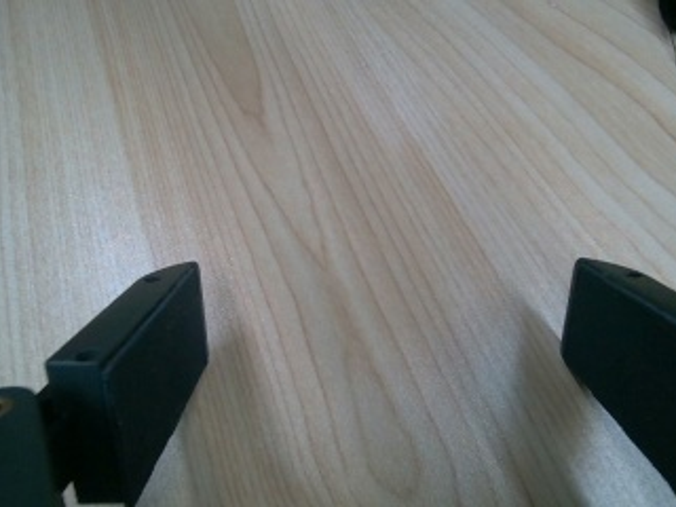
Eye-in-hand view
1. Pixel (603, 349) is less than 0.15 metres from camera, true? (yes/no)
yes
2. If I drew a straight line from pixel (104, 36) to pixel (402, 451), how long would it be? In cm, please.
around 15.7 centimetres
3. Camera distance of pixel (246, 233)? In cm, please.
around 11.6 centimetres
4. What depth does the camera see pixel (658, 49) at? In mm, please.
around 148 millimetres
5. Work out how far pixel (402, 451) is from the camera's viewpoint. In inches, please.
around 3.6 inches
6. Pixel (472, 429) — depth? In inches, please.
around 3.7 inches
